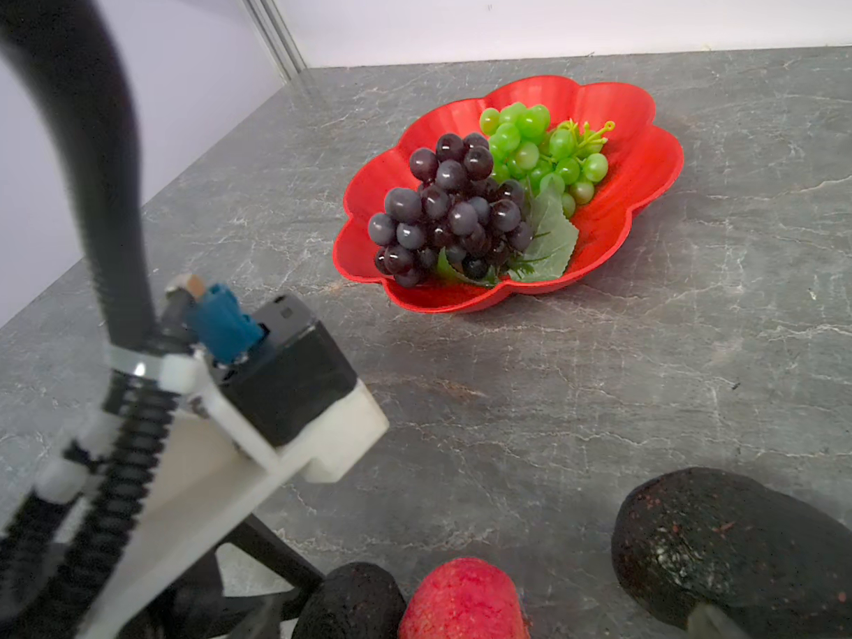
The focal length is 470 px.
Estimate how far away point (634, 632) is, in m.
0.20
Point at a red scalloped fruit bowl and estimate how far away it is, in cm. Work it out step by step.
Position in the image: (642, 151)
Endpoints: (334, 252), (675, 139)
Apparent span = sqrt((675 - 334)^2 + (252 - 139)^2) = 359 px
Physical span ≈ 24.5 cm
Distance = focal length * physical span / apparent span = 470 * 24.5 / 359 = 32.1 cm
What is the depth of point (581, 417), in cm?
26.7
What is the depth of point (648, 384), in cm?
26.7
